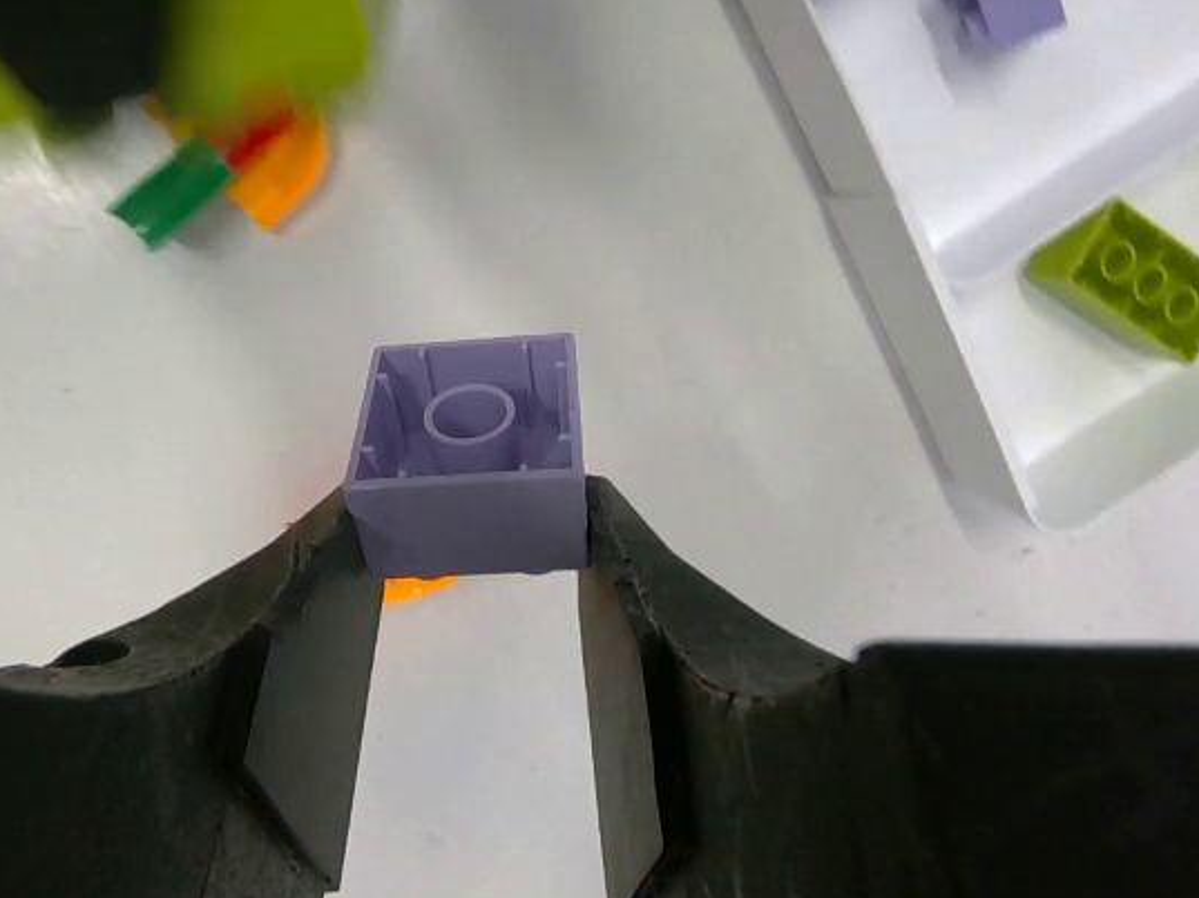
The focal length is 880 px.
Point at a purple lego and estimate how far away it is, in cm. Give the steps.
Pixel: (465, 465)
Edge pixels: (350, 467), (581, 451)
Apparent size = sqrt((581 - 350)^2 + (467 - 451)^2) = 232 px
Physical size ≈ 3.2 cm
Distance from the camera = focal length * physical size / apparent size = 880 * 3.2 / 232 = 12.1 cm
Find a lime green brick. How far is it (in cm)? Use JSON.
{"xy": [1115, 266], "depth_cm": 29.7}
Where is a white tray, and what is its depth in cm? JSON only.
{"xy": [956, 164], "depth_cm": 29.6}
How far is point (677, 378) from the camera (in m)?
0.30
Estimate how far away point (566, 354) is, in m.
0.13
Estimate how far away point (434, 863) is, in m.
0.33
